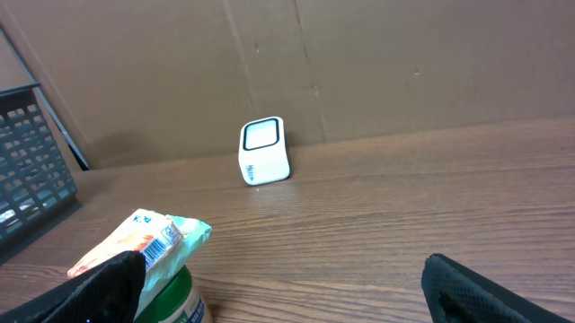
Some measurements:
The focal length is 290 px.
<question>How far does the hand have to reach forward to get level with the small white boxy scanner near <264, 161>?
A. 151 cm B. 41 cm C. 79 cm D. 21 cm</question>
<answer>B</answer>
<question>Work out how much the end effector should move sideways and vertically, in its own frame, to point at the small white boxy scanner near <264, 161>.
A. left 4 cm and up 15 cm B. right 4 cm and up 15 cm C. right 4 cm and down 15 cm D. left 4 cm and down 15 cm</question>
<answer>D</answer>
